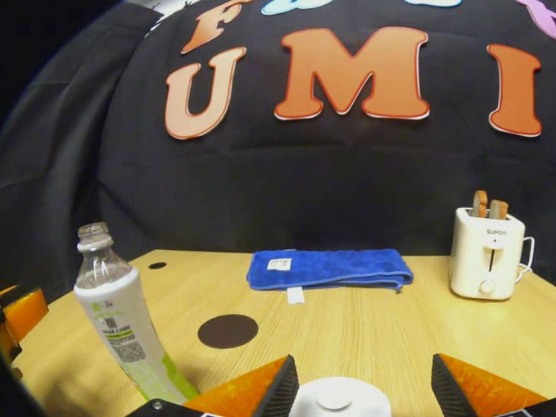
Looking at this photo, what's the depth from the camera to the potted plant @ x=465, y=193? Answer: Potted plant not found
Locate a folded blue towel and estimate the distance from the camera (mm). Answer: x=325, y=269, 514mm
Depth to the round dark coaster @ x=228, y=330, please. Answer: 343mm
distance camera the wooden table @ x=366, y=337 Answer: 296mm
